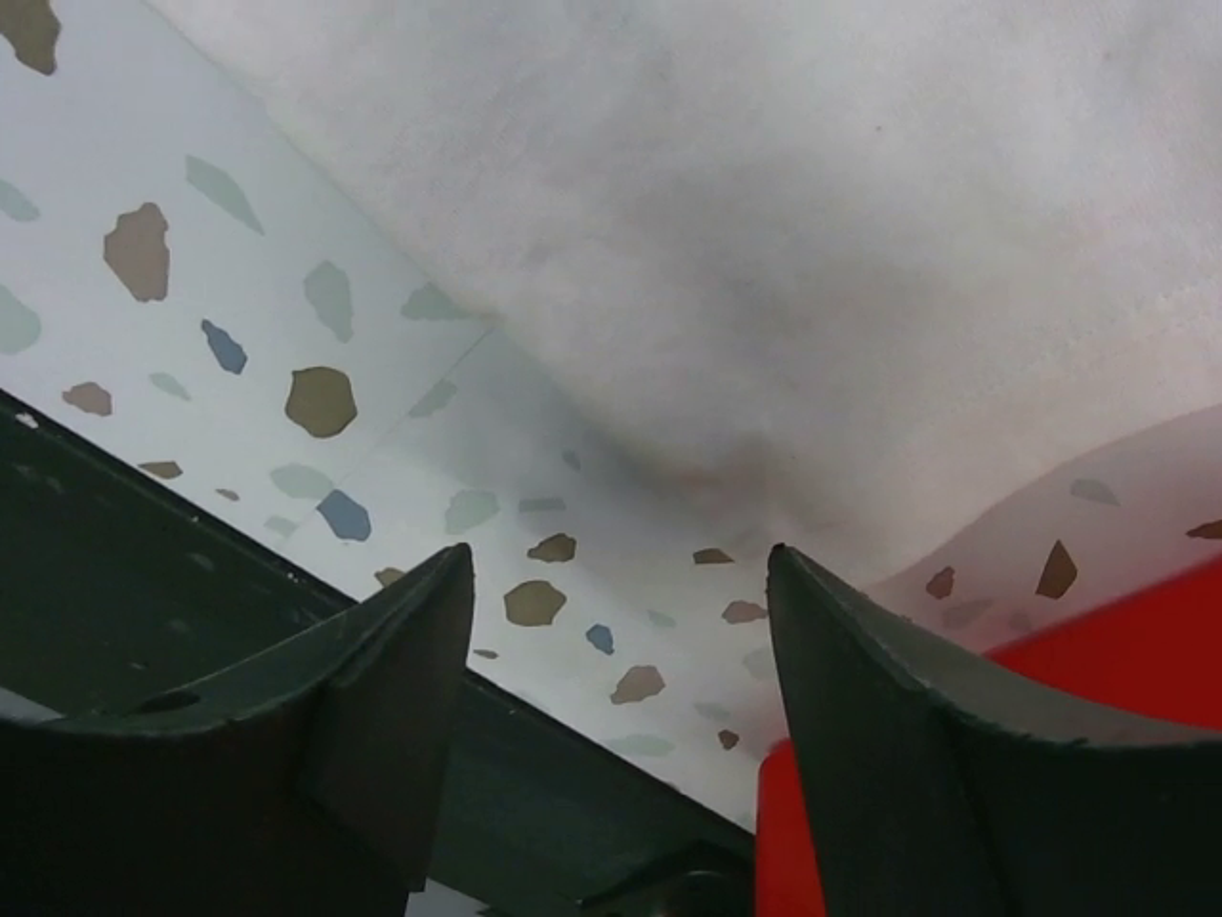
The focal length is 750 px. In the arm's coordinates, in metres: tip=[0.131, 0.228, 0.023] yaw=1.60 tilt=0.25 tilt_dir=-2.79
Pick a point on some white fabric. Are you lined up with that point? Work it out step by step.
White fabric: at (867, 258)
Spot straight below the gripper: (626, 504)
Error right in the picture ~ 0.041 m
Error up in the picture ~ 0.058 m
Picture right, in the arm's axes = (cos(yaw), sin(yaw)) = (cos(1.60), sin(1.60)) = (-0.029, 1.000)
Picture up, in the arm's axes = (-sin(yaw), cos(yaw)) = (-1.000, -0.029)
Move = error right * picture right + error up * picture up = 0.041 * (-0.029, 1.000) + 0.058 * (-1.000, -0.029) = (-0.059, 0.039) m
New position = tip + move = (0.131, 0.228) + (-0.059, 0.039) = (0.072, 0.267) m
Distance to move = sqrt((-0.059)**2 + 0.039**2) = 0.071 m
Lined up (within 0.02 m)? 0.071 >= 0.02, so no
